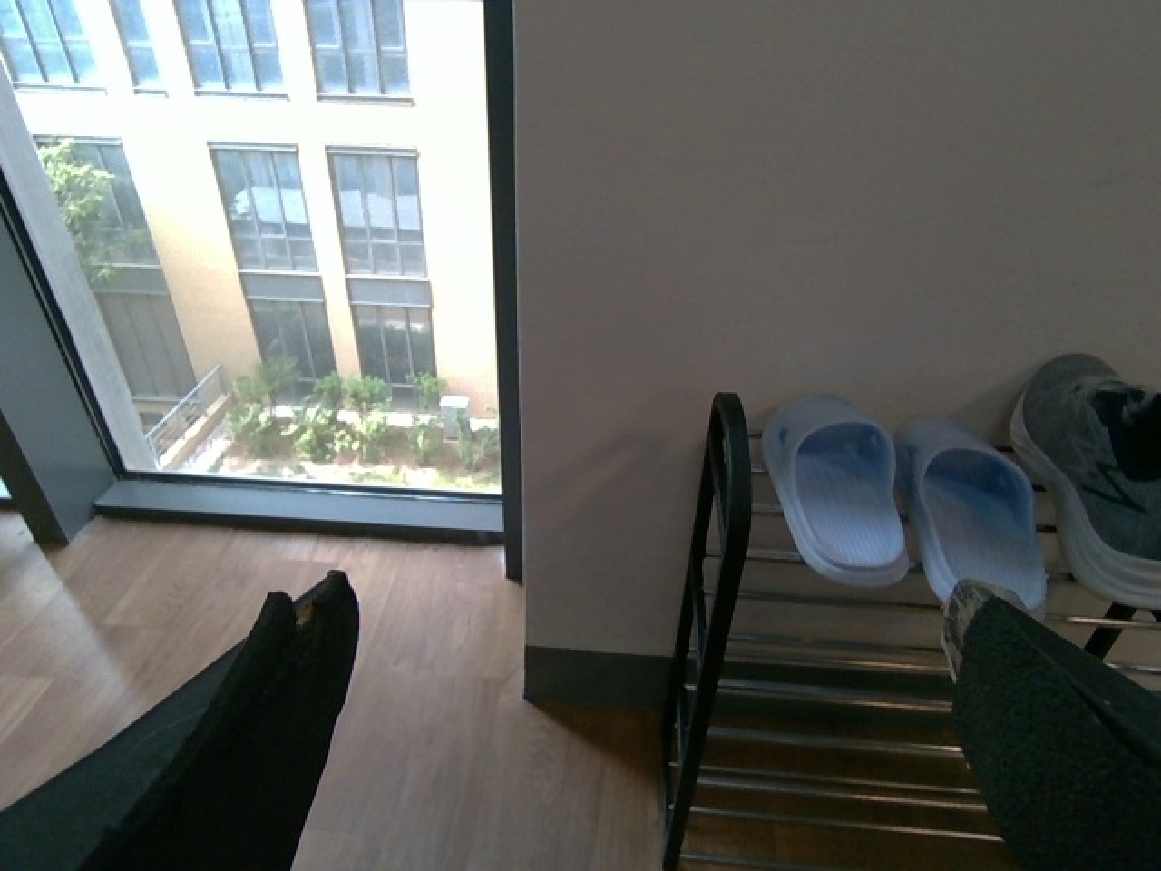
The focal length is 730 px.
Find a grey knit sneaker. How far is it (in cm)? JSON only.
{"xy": [1085, 430], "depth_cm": 50.6}
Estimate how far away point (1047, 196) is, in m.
0.511
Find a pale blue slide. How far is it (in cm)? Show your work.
Pixel: (828, 454)
Edges: (778, 499), (894, 484)
Size in the image = sqrt((894 - 778)^2 + (499 - 484)^2) = 117 px
Real size ≈ 8.7 cm
Depth = focal length * real size / size in the image = 730 * 8.7 / 117 = 54.3 cm
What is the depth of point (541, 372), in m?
0.639
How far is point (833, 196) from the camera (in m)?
0.521
